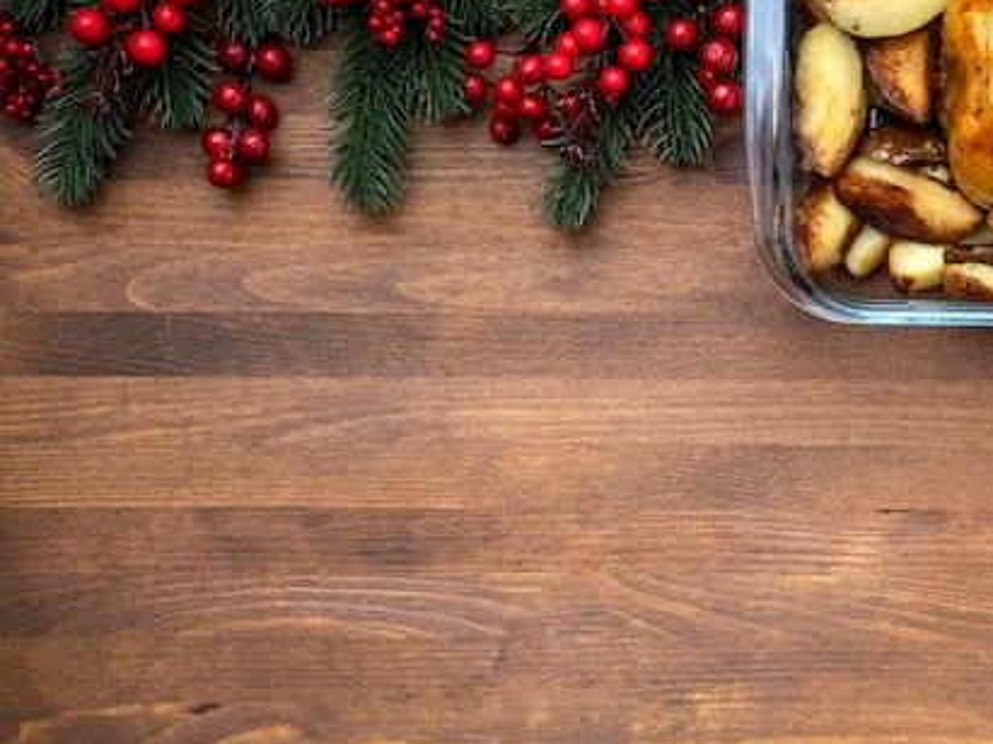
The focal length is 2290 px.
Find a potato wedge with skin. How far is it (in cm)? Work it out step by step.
Position in the image: (827, 97)
Endpoints: (827, 22), (827, 177)
Span in the image = 177 − 22 = 155 px
Actual span ≈ 6.3 cm
Depth = focal length × actual span / span in the image = 2290 × 6.3 / 155 = 93.1 cm
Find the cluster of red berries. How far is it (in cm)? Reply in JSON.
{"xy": [610, 44], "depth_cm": 98.5}
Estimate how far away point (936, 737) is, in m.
1.04
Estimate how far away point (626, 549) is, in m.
1.04
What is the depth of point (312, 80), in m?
1.01
